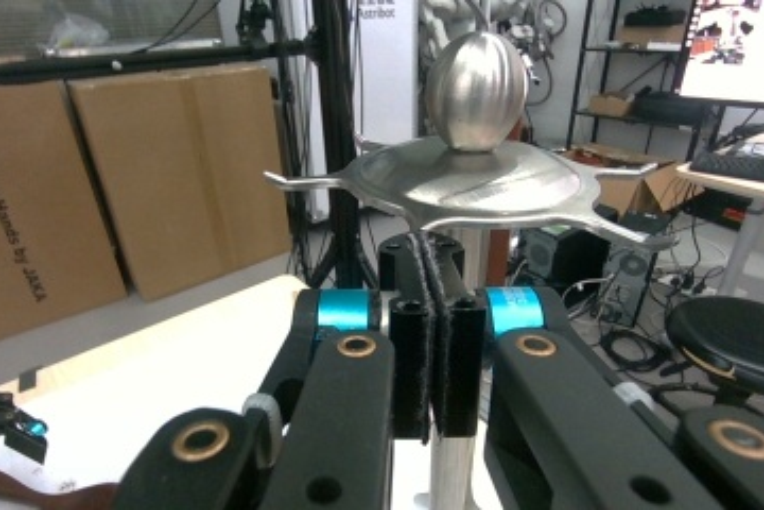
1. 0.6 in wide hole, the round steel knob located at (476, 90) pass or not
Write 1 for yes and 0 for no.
0
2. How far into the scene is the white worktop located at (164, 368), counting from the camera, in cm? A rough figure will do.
66 cm.
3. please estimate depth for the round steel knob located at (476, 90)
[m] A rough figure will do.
0.14 m.
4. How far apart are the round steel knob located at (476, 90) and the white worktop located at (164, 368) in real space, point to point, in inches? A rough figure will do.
26 in.
